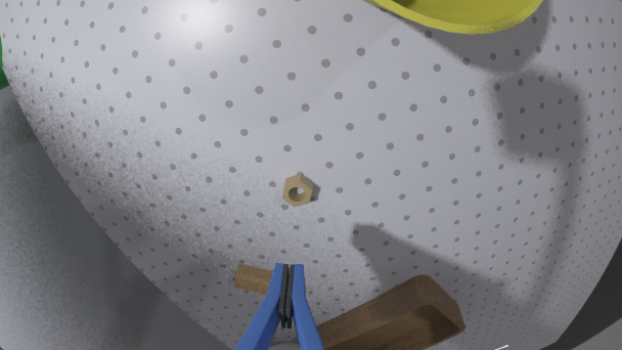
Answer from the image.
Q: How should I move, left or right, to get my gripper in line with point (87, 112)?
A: left
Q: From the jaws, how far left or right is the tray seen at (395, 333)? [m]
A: right 0.123m
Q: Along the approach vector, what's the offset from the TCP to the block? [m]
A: about 0.061m
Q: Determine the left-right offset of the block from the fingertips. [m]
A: left 0.043m
